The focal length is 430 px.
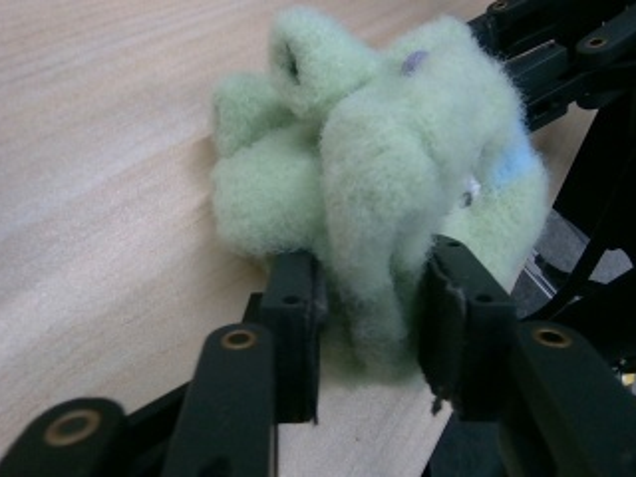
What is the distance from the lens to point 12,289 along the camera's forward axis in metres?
0.090

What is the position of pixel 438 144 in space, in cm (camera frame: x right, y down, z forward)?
(2.4, -1.9, 8.5)

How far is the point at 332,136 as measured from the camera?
76mm

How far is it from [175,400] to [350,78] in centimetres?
6.7

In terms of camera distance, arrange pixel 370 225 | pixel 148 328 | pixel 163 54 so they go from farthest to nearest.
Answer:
1. pixel 163 54
2. pixel 148 328
3. pixel 370 225

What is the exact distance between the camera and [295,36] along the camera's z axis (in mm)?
87

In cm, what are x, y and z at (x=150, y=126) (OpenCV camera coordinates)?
(-4.4, -3.0, 11.6)

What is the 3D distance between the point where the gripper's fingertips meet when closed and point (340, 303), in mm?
29

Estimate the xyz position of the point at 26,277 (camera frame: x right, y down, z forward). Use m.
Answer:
(-0.061, 0.008, 0.092)

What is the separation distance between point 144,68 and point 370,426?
0.116 meters

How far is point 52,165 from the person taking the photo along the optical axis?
4.00 inches

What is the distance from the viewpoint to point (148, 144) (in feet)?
0.373

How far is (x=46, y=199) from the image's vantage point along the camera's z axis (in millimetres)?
99

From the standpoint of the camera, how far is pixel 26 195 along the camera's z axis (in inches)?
3.82

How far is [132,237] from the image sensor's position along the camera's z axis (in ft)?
0.341

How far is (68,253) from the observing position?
9.7cm

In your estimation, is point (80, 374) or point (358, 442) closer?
point (80, 374)

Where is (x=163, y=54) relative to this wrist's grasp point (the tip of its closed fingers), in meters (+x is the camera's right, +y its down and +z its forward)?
(-0.058, -0.061, 0.013)

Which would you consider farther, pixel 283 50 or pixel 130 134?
pixel 130 134

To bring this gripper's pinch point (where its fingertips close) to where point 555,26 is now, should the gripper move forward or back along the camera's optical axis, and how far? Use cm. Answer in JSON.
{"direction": "forward", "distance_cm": 3.8}

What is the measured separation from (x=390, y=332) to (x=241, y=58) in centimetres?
10.1

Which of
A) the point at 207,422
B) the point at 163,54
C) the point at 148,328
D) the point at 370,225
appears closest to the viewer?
the point at 207,422

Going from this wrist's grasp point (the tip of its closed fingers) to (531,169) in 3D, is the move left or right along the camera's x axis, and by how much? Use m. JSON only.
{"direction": "right", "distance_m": 0.037}

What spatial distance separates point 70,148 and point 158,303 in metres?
0.043

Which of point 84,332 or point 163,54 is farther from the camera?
point 163,54

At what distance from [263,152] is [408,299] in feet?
0.140
